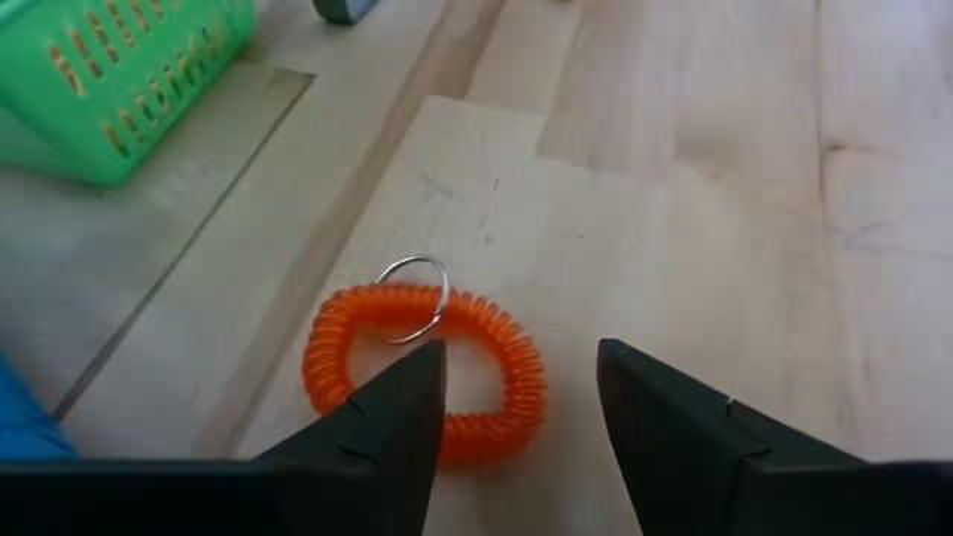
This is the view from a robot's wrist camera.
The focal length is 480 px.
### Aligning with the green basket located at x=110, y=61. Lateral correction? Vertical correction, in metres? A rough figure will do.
Correction is 0.11 metres to the left and 0.07 metres up.

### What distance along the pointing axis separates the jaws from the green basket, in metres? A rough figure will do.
0.05 metres.

